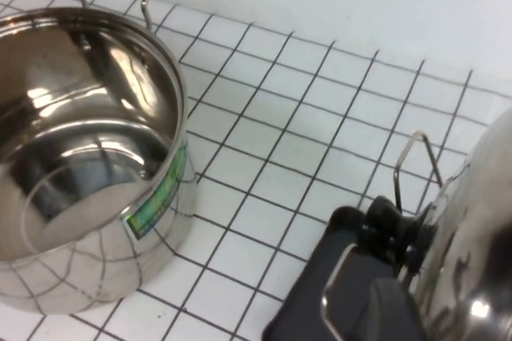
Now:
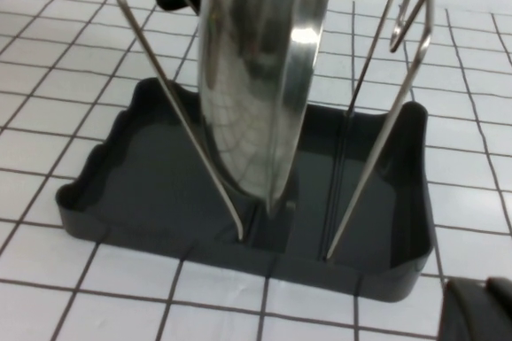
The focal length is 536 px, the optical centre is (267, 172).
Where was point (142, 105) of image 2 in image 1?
[335, 227]
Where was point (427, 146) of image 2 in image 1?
out of view
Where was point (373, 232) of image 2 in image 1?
out of view
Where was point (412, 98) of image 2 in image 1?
out of view
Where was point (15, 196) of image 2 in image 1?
[232, 306]
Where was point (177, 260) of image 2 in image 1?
out of view
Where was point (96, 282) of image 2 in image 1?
out of view
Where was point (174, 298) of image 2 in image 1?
out of view
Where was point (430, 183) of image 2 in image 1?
out of view
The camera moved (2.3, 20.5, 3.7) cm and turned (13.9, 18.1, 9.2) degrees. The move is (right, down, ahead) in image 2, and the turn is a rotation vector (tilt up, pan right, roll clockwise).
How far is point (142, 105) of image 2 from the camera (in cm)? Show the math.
In image 1: (335, 227)
Lens distortion: small
Corrected for the turn = (335, 227) rotated by (-13.9, -18.1, -9.2) degrees = (183, 368)
Parallax in y = 368 - 105 = 263 px
Pixels from centre = 368 - 172 = 196 px
Depth = (focal length · move down - pixels from centre · move ahead) / parallax = (536 · 20.5 - 196 · 3.7) / 263 = (10988 - 725.2) / 263 = 10262.8 / 263 = 39.0 cm
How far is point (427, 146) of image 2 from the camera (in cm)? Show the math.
In image 1: out of view, so can't triangulate
Depth ≈ 40.0 cm
